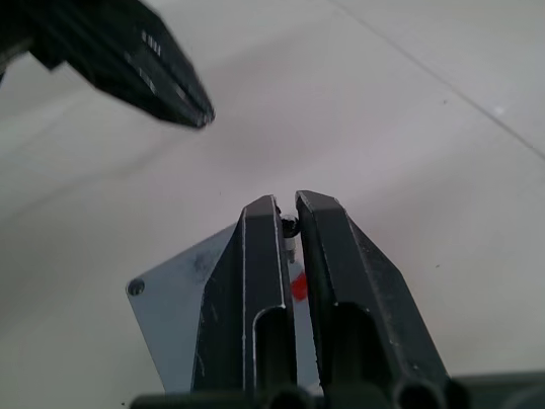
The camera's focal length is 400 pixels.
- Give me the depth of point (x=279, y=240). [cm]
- about 7.5 centimeters
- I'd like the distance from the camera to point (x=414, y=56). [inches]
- about 12.8 inches
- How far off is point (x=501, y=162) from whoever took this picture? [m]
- about 0.257 meters
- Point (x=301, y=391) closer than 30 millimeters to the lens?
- nope
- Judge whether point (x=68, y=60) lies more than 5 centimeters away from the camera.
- yep
